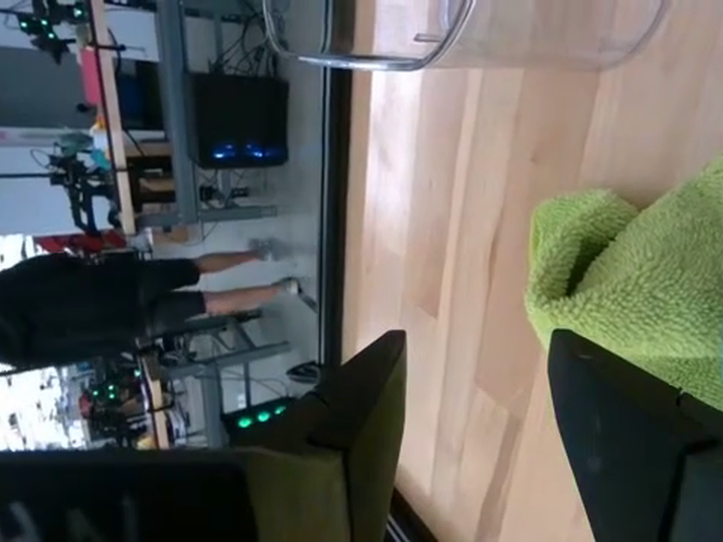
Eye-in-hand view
how far till the fingertips are even with the lime green towel located at (654, 271)
Roughly is fine. Approx. 47 millimetres.
Shift needed to aim at the lime green towel located at (654, 271), excluding any forward motion? Roughly is fine. Roughly 59 millimetres right and 5 millimetres up.
